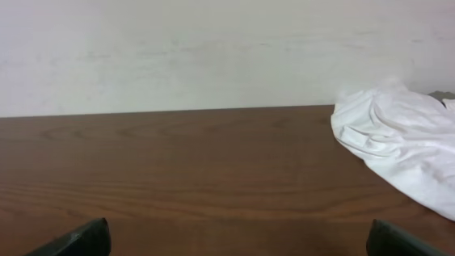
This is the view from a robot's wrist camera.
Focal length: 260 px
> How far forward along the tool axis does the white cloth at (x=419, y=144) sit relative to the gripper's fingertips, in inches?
10.8
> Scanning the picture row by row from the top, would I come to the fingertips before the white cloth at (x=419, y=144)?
no
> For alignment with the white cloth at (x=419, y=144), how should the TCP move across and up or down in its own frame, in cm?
right 26.2, down 8.7
